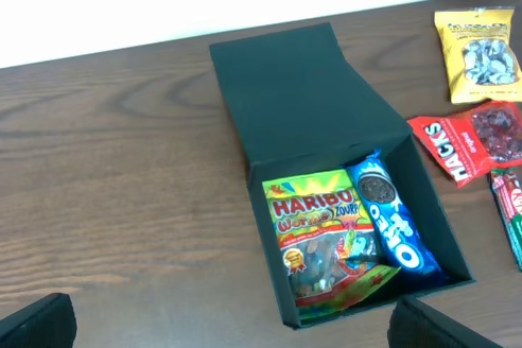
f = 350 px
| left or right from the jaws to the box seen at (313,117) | right |
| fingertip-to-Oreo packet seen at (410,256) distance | 377mm |
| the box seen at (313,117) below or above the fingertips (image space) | above |
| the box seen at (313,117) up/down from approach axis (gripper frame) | down: 37mm |
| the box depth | 440mm |
